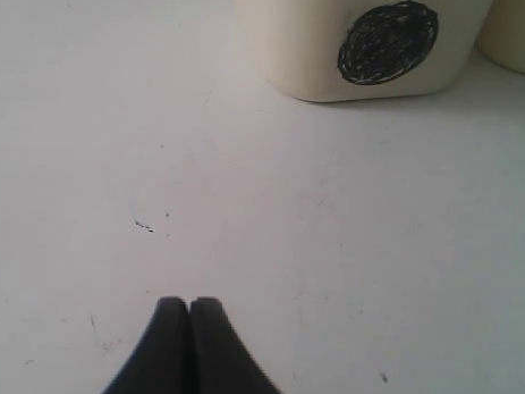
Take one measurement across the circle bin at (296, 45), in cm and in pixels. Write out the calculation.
Physical span ≈ 18.3 cm
Opposite edges: (242, 22), (483, 22)
Span in pixels = 483 − 242 = 241 px
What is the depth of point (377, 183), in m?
0.35
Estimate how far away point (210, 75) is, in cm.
46.1
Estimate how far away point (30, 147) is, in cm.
38.8
